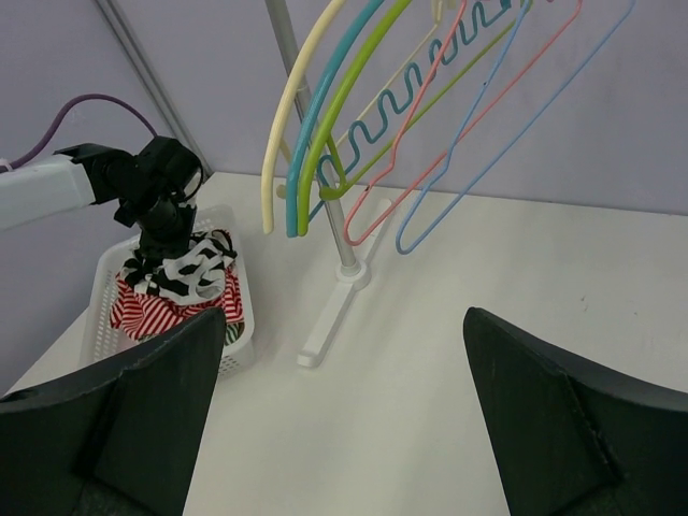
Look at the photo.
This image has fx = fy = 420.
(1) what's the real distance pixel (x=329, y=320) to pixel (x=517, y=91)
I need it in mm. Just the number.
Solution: 453
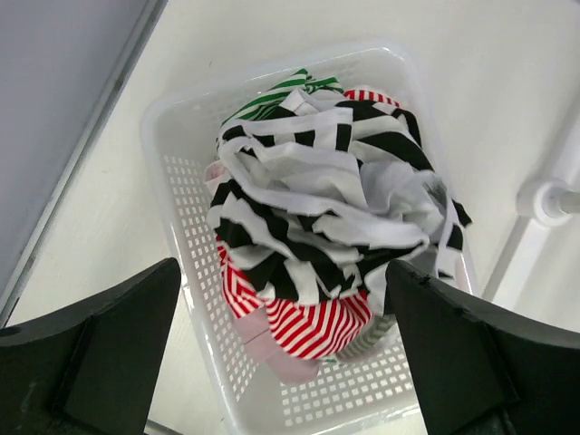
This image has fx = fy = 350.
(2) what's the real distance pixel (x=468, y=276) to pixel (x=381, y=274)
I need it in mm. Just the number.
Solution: 131
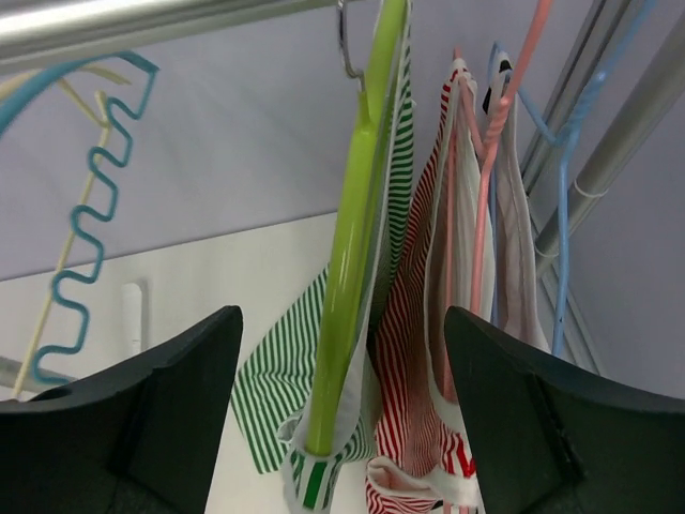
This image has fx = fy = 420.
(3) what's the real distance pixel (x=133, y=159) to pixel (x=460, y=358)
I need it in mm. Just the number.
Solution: 507
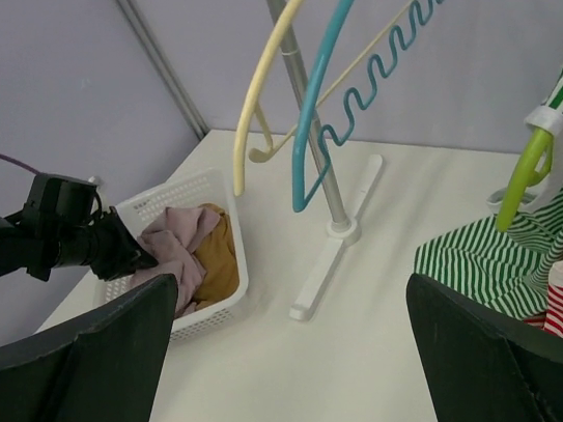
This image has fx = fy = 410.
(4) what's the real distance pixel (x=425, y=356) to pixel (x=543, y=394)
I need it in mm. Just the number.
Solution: 63
